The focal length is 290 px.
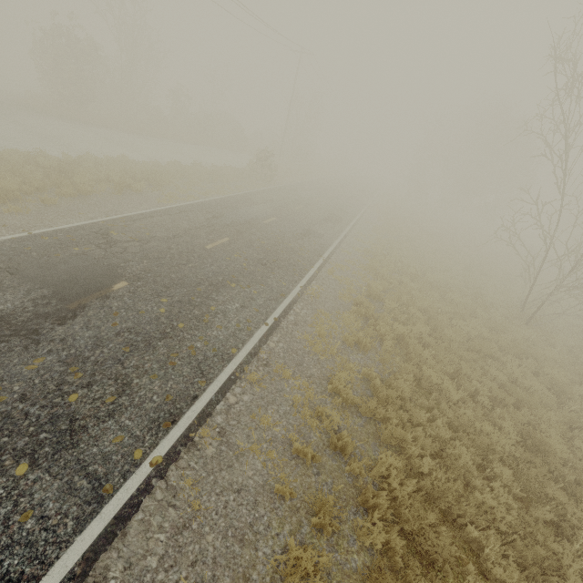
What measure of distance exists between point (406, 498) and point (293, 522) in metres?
1.93

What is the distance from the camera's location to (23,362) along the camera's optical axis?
495 cm

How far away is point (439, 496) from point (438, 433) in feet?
4.70

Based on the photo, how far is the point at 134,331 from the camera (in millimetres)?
6277

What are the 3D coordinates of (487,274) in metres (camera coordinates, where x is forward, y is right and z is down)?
(19.61, 13.21, -1.13)

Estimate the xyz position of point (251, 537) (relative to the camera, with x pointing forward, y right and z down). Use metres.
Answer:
(4.08, -0.55, 3.45)

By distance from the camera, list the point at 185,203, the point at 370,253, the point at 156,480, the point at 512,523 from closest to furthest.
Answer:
the point at 156,480
the point at 512,523
the point at 185,203
the point at 370,253

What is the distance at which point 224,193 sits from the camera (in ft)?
59.2

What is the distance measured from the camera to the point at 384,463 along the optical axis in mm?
5203

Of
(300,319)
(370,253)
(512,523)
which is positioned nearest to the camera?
(512,523)

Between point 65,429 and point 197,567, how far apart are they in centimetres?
268

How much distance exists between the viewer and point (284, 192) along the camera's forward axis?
22922 mm

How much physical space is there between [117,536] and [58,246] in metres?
7.58

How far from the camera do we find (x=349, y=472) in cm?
531

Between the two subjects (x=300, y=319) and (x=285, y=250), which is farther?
(x=285, y=250)

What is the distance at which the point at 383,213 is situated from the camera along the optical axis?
29.1 metres

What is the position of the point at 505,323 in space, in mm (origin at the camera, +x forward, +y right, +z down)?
(13398, 9819, 1486)

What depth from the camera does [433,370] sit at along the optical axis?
8.55m

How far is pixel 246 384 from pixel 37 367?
3.66m

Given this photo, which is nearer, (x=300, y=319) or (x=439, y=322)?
(x=300, y=319)

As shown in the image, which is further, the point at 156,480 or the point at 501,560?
the point at 501,560

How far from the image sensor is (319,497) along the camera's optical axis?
4551 millimetres
